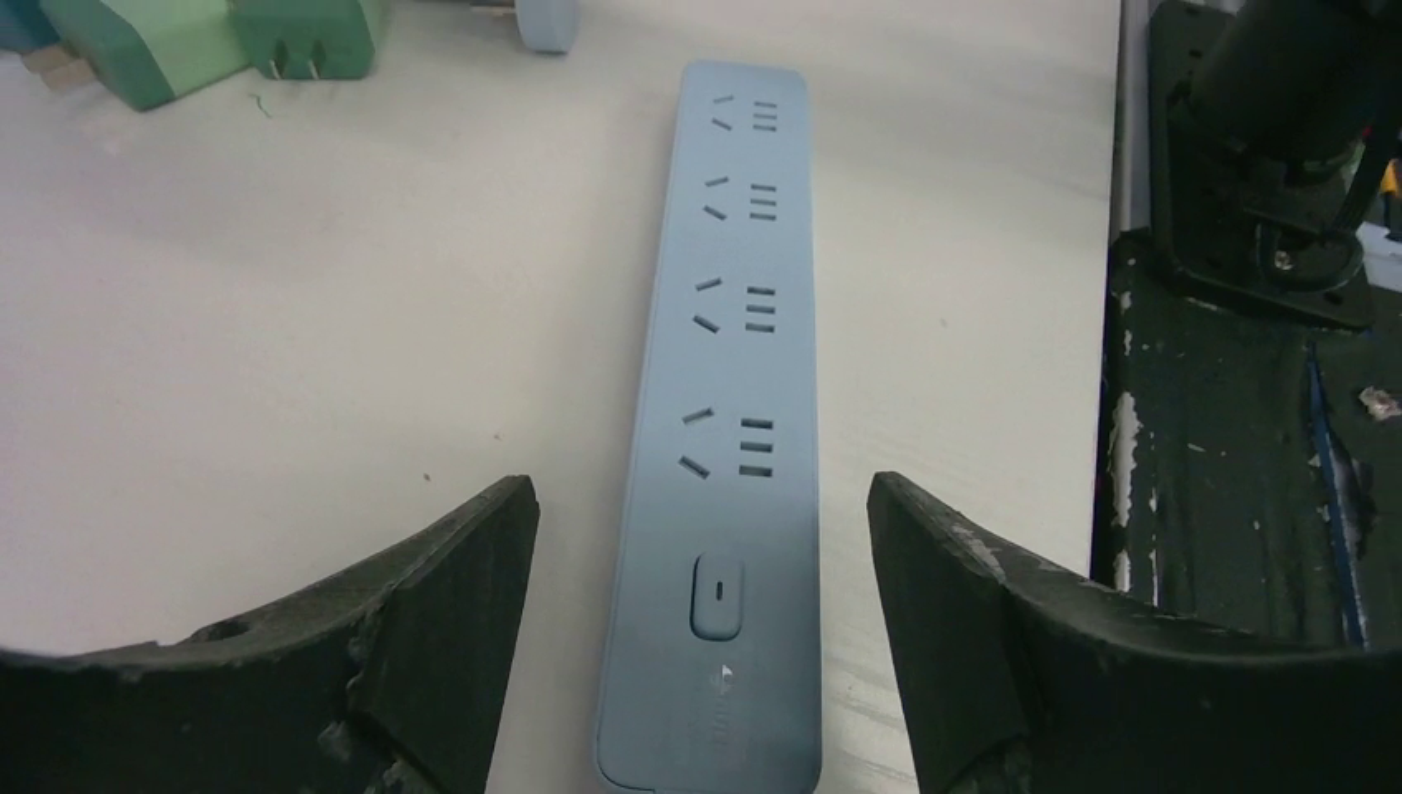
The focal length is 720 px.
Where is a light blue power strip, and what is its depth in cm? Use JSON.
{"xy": [713, 657], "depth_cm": 14.1}
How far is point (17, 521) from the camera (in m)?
0.170
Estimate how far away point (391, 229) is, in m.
0.231
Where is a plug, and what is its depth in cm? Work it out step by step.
Pixel: (308, 40)
Edge pixels: (240, 39), (381, 39)
Size in pixels = 381 - 240 = 141 px
Physical size ~ 4.9 cm
Distance = focal length * physical size / size in pixels = 720 * 4.9 / 141 = 25.0 cm
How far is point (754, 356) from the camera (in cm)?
18.2
